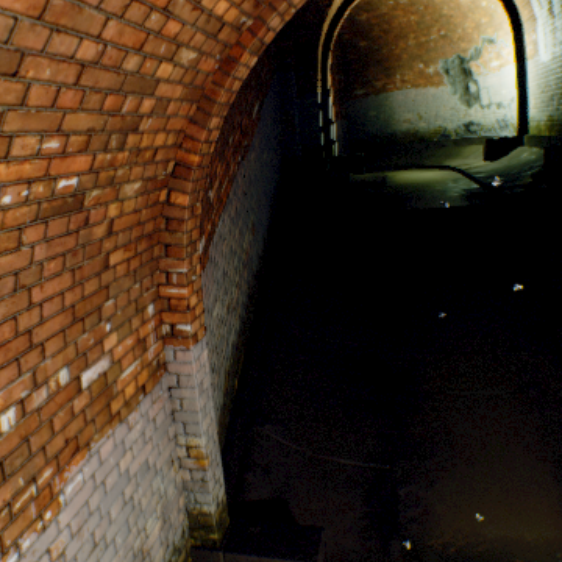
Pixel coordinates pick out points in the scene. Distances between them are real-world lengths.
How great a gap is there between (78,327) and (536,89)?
11.2 metres

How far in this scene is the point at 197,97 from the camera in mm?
2806

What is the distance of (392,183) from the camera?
1156cm

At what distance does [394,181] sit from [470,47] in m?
5.04

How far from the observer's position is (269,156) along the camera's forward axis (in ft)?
22.2

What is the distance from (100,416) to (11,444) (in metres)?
0.66

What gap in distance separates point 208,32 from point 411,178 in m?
10.4

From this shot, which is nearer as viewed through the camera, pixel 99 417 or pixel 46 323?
pixel 46 323

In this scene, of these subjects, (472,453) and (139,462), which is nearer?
(139,462)

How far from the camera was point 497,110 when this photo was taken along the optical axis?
13.2m

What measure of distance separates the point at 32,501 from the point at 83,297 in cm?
91

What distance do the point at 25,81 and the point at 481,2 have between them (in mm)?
13620

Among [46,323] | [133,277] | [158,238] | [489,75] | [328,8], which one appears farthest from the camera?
[489,75]

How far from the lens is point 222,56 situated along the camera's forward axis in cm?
272

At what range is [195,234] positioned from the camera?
10.9 ft

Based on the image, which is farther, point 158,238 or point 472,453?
point 472,453

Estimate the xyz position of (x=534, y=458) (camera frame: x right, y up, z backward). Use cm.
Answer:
(221, -153, -473)

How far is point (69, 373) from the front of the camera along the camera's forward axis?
2.37m

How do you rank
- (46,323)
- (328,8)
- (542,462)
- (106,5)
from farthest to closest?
(328,8)
(542,462)
(46,323)
(106,5)

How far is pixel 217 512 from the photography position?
3.80 metres

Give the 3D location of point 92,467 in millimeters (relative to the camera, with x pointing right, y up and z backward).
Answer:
(-986, -958, -2602)

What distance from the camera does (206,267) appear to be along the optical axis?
4.28m

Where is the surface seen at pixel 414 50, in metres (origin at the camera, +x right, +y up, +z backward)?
(3.99, 7.02, -15.00)
